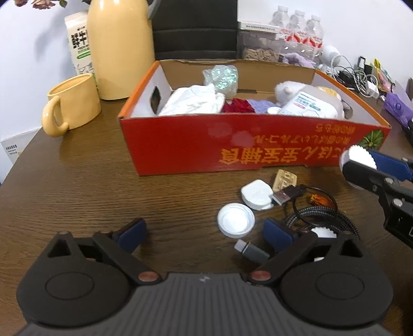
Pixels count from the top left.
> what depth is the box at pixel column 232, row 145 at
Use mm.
Its depth is about 177 millimetres.
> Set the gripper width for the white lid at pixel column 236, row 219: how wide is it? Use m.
Close to 0.032 metres.
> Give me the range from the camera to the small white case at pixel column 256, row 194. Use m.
Roughly 0.169 metres from the viewpoint.
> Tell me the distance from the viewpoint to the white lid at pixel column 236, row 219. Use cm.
About 15.4 centimetres.
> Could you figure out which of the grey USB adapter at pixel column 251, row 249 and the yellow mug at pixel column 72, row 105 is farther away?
My answer is the yellow mug.
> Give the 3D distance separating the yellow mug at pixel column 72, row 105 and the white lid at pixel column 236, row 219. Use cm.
Looks like 31.4 centimetres.
